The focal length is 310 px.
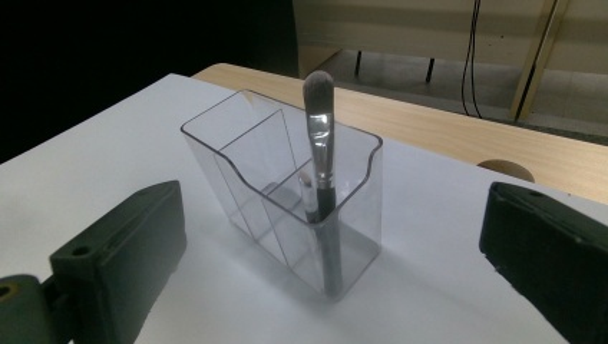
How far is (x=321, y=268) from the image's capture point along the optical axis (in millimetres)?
182

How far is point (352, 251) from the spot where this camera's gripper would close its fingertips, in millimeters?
90

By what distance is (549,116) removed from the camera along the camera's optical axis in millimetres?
1313

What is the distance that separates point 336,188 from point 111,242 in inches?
5.96

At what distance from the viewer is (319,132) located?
18.8 centimetres

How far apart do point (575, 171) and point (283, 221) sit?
0.280 meters

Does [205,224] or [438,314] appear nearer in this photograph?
[438,314]

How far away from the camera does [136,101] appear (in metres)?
0.505

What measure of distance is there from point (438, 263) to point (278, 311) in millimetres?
115

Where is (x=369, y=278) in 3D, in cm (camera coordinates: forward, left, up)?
(21.7, -4.6, -7.5)

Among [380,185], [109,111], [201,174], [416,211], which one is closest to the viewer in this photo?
[380,185]

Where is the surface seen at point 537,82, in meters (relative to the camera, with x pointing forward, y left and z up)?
(1.180, -0.892, 0.339)

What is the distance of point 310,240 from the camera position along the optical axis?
6.49 inches

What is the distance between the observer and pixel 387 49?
1.404 m

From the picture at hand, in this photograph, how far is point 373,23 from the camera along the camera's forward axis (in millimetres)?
1364

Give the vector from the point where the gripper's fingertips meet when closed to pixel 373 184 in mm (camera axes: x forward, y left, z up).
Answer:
(62, -30, -1)

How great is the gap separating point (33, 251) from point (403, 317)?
33.4 centimetres

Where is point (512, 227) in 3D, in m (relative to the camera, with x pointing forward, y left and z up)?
(0.078, -0.053, -0.014)

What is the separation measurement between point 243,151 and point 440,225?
158 millimetres

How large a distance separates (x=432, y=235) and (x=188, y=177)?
0.247 metres

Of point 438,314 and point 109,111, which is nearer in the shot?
point 438,314

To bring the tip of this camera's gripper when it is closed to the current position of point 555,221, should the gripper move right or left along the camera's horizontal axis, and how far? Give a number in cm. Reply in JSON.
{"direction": "right", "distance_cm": 4.6}

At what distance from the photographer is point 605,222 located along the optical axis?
215mm

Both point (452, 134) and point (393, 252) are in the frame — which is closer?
point (393, 252)

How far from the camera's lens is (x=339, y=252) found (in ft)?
0.582

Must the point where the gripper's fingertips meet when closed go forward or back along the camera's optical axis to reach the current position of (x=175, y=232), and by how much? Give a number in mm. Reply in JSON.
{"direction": "back", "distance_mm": 30}

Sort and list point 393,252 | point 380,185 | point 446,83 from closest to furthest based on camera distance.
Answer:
point 380,185 → point 393,252 → point 446,83
